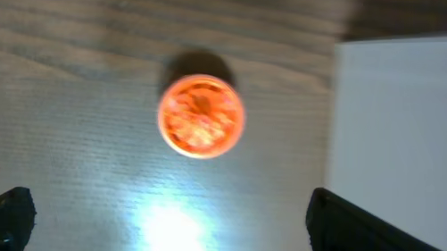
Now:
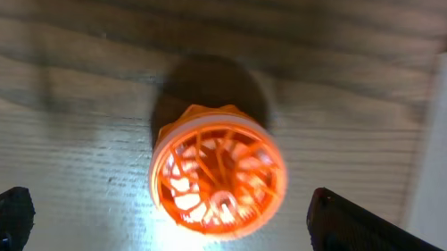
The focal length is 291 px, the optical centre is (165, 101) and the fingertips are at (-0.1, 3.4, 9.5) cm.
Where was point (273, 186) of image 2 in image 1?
[235, 119]
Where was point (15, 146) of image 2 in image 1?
[70, 104]
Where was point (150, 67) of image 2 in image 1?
[159, 52]
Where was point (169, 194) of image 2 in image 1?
[170, 126]
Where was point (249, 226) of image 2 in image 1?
[220, 146]
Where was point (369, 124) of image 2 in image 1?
[297, 89]
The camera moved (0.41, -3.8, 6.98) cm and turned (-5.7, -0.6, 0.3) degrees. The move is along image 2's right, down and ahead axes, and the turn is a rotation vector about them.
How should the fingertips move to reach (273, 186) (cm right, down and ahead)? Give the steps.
Same point in image 1: (235, 119)
Lens distortion: small
Corrected for the turn = (235, 119) rotated by (5.7, 0.6, -0.3) degrees = (238, 90)
Parallax in y = 90 - 186 = -96 px
Pixels from centre = 90 - 101 = -11 px
Depth = (focal length * move down - pixels from centre * move ahead) / parallax = (291 * (-3.8) - (-11) * 6.98) / (-96) = (-1105.8 - (-76.78)) / (-96) = -1029.02 / (-96) = 10.7 cm
Right of the camera = (x - centre x) * depth / focal length = (273 - 165) * 10.7 / 291 = 4.0 cm
Down from the camera = (y - centre y) * depth / focal length = (186 - 101) * 10.7 / 291 = 3.1 cm
Offset = (right, down, depth) - fingertips = (4.0, 3.1, 10.7) - (-0.1, 3.4, 9.5) = (4.1, -0.3, 1.2) cm
Between the fingers? maybe
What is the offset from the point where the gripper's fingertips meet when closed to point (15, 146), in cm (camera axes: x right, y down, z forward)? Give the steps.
Same point in image 1: (70, 104)
Lens distortion: small
Corrected for the turn = (70, 104) rotated by (5.7, 0.6, -0.3) degrees = (73, 76)
Parallax in y = 76 - 146 = -70 px
Pixels from centre = 76 - 101 = -25 px
Depth = (focal length * move down - pixels from centre * move ahead) / parallax = (291 * (-3.8) - (-25) * 6.98) / (-70) = (-1105.8 - (-174.5)) / (-70) = -931.3 / (-70) = 13.3 cm
Right of the camera = (x - centre x) * depth / focal length = (15 - 165) * 13.3 / 291 = -6.9 cm
Down from the camera = (y - centre y) * depth / focal length = (146 - 101) * 13.3 / 291 = 2.1 cm
Offset = (right, down, depth) - fingertips = (-6.9, 2.1, 13.3) - (-0.1, 3.4, 9.5) = (-6.8, -1.3, 3.8) cm
Between the fingers? no
